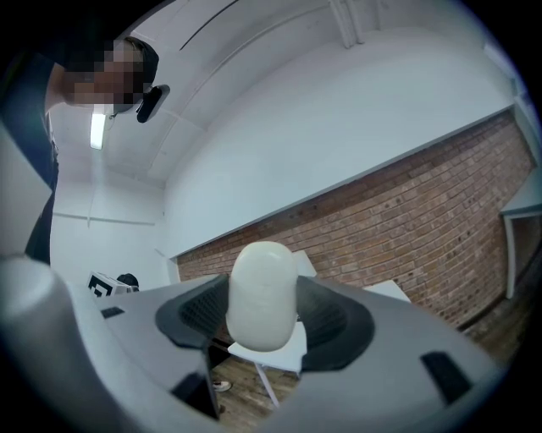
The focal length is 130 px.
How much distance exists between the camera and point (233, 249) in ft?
4.109

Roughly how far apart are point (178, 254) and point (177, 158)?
158.9 centimetres

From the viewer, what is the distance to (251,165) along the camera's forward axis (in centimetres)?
107.1

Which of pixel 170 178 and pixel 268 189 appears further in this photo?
pixel 170 178

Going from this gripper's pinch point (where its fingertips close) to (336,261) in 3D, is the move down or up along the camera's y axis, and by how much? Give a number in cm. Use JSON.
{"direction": "down", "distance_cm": 25.7}

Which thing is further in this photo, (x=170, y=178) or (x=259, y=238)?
(x=170, y=178)

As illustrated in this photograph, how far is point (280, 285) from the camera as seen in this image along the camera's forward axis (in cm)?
9.1

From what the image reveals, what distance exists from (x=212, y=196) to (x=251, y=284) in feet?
4.502

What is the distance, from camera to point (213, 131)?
150.3 centimetres

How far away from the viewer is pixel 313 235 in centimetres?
88.0

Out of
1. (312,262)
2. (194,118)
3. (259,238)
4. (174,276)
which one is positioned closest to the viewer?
(312,262)

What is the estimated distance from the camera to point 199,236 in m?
1.348

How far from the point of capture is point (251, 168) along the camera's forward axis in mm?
1066

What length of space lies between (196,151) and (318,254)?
2094 mm

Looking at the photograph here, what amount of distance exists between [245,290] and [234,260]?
1254 millimetres

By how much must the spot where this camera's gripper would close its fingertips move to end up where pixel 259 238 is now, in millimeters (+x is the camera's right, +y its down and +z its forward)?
(-77, 151, 1000)

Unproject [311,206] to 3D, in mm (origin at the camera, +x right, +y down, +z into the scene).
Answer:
(309, -65, 914)

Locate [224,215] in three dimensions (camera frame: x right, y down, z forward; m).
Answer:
(-0.413, -0.003, 1.161)

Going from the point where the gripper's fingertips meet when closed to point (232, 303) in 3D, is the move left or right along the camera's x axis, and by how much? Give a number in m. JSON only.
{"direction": "left", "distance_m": 0.022}

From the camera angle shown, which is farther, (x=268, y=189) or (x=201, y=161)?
(x=201, y=161)

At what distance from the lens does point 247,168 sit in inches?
42.68

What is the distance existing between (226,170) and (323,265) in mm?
1209

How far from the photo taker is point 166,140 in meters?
1.467

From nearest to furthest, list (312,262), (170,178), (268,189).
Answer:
1. (312,262)
2. (268,189)
3. (170,178)

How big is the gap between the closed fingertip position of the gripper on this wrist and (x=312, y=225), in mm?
849

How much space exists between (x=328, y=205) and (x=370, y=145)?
482mm

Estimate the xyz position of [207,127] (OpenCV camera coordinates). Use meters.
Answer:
(-0.898, -1.282, 1.538)
